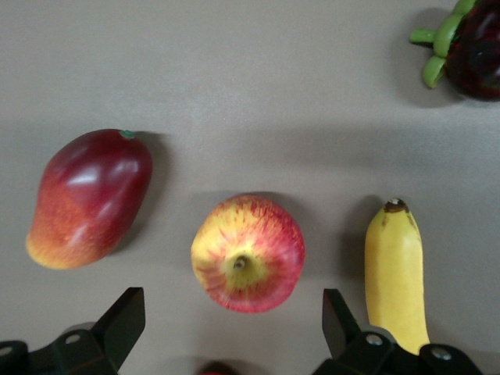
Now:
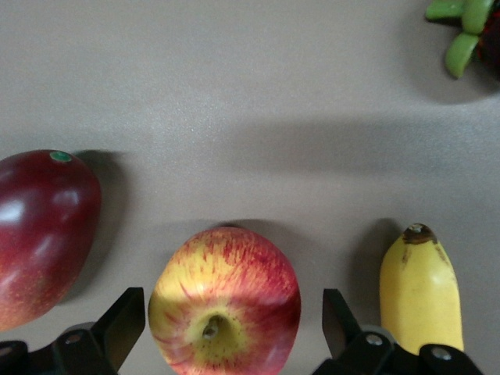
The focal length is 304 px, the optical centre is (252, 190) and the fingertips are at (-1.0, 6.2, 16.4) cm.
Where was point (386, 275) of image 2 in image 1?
[370, 236]
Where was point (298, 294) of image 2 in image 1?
[303, 243]
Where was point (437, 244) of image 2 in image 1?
[409, 213]
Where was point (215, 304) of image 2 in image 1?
[244, 244]
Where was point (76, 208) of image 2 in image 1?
[135, 174]
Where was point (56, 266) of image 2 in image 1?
[120, 217]
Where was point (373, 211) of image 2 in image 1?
[362, 189]
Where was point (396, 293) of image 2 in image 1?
[376, 248]
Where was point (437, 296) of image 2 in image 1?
[406, 251]
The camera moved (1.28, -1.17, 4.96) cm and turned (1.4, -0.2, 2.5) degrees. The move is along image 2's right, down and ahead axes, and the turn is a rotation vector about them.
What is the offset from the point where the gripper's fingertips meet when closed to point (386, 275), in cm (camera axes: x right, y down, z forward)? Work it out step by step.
Match in image 1: (370, 236)
Lens distortion: small
Corrected for the turn = (370, 236) rotated by (-1.4, 0.2, -2.5) degrees = (374, 238)
Shift in y = 238 - 275 = -37 px
Pixels from centre = 238 - 190 = 48 px
Depth = (focal length * move down - pixels from centre * move ahead) / shift = (304 * (-1.17) - 48 * 4.96) / (-37) = (-355.68 - 238.08) / (-37) = -593.76 / (-37) = 16.0 cm
Right of the camera = (x - centre x) * depth / focal length = (386 - 252) * 16.0 / 304 = 7.1 cm
Down from the camera = (y - centre y) * depth / focal length = (275 - 190) * 16.0 / 304 = 4.5 cm
From the fingertips = (right, down, depth) - fingertips = (7.1, 4.5, 16.0) - (-1.0, 6.2, 16.4) = (8.1, -1.7, -0.4) cm
If I closed now, would that point be between the fingertips? no
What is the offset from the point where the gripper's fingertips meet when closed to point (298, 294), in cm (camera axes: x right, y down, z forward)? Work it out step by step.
Match in image 1: (303, 243)
Lens distortion: small
Corrected for the turn = (303, 243) rotated by (-1.4, 0.2, -2.5) degrees = (307, 248)
Shift in y = 248 - 294 = -46 px
Pixels from centre = 248 - 190 = 58 px
Depth = (focal length * move down - pixels from centre * move ahead) / shift = (304 * (-1.17) - 58 * 4.96) / (-46) = (-355.68 - 287.68) / (-46) = -643.36 / (-46) = 14.0 cm
Right of the camera = (x - centre x) * depth / focal length = (298 - 252) * 14.0 / 304 = 2.1 cm
Down from the camera = (y - centre y) * depth / focal length = (294 - 190) * 14.0 / 304 = 4.8 cm
From the fingertips = (right, down, depth) - fingertips = (2.1, 4.8, 14.0) - (-1.0, 6.2, 16.4) = (3.1, -1.4, -2.4) cm
If I closed now, would that point be between the fingertips? maybe
